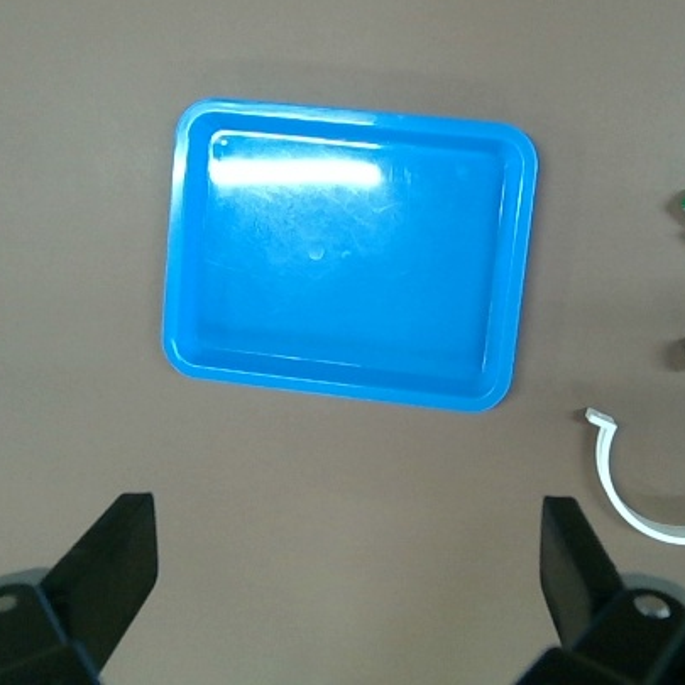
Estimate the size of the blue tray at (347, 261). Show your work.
Actual size ≈ 33.2 cm
Edges: (169, 233), (523, 271)
Apparent size = √((523 - 169)² + (271 - 233)²) = 356 px
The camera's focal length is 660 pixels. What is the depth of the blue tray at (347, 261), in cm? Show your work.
Depth = focal length · actual size / apparent size = 660 · 33.2 / 356 = 61.6 cm
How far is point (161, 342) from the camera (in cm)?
65.7
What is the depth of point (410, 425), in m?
0.643
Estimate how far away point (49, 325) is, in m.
0.666
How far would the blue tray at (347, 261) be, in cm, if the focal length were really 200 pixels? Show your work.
Depth = focal length · actual size / apparent size = 200 · 33.2 / 356 = 18.7 cm
